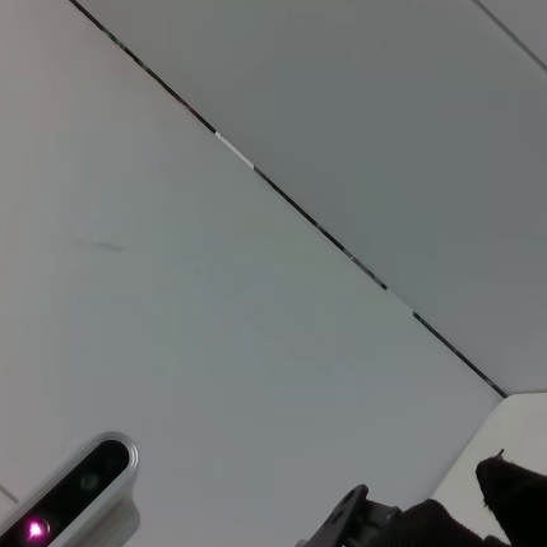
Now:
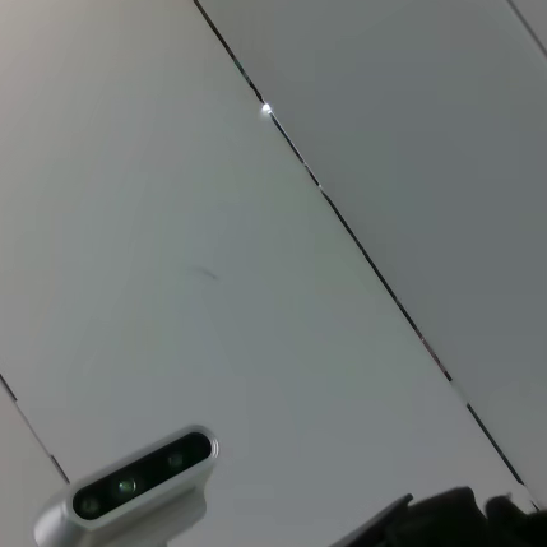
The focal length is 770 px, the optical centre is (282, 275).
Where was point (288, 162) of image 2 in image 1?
[164, 98]
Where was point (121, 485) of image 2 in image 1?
[32, 529]
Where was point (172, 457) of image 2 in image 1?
[86, 477]
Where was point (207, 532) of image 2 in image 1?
[181, 502]
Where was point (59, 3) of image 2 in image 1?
out of view
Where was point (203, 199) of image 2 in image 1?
[82, 161]
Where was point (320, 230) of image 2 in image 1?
[217, 162]
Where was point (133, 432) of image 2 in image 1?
[76, 426]
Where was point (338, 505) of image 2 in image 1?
[307, 437]
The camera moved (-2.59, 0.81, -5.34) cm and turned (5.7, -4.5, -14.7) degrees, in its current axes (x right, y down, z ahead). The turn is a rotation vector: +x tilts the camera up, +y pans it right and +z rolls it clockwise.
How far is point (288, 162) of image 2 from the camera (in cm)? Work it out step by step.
Same point in image 1: (164, 98)
Lens distortion: small
Without the rotation = (164, 98) rotated by (-5.7, 4.5, 14.7) degrees = (264, 161)
Shift in x = 264 - 288 = -24 px
Pixels from centre = 264 - 282 = -18 px
Depth = (focal length × move right - pixels from centre × move ahead) / shift = (770 × (-2.59) - (-18) × (-5.34)) / (-24) = (-1994.3 - 96.12) / (-24) = -2090.42 / (-24) = 87.1 cm
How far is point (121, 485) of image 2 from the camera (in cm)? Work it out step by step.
Same point in image 1: (32, 529)
Lens distortion: small
Without the rotation = (32, 529) rotated by (-5.7, 4.5, 14.7) degrees = (24, 542)
Shift in x = 24 - 121 = -97 px
Pixels from centre = 24 - 282 = -258 px
Depth = (focal length × move right - pixels from centre × move ahead) / shift = (770 × (-2.59) - (-258) × (-5.34)) / (-97) = (-1994.3 - 1377.72) / (-97) = -3372.02 / (-97) = 34.8 cm
